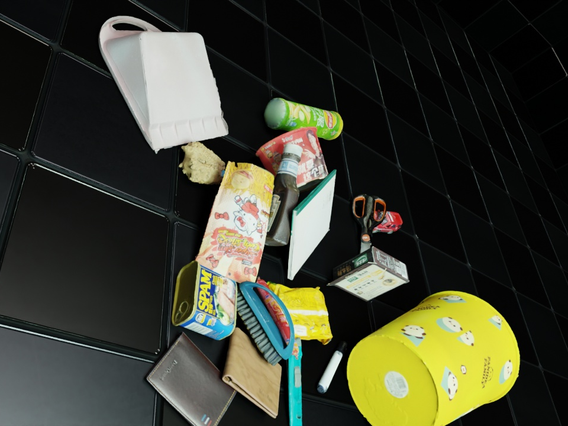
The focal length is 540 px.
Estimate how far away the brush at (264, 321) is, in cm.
87.5
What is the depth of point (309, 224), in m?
1.064
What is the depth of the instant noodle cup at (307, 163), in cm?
112.4
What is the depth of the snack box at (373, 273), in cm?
110.5
